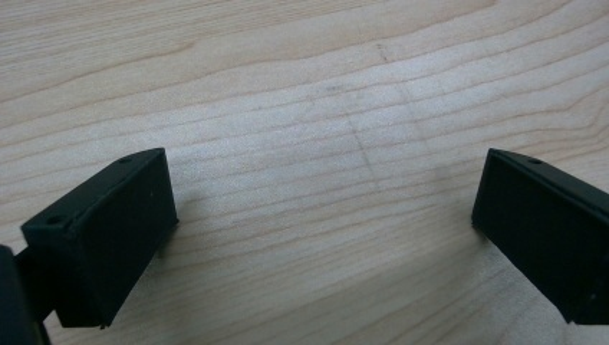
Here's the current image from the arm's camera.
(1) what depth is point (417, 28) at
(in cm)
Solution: 12.7 cm
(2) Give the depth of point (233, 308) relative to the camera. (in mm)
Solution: 87 mm
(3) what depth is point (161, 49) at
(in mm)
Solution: 120 mm
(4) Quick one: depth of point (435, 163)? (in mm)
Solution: 105 mm
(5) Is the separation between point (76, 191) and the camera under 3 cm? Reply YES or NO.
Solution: NO
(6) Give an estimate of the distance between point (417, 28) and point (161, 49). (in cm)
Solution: 10.2 cm
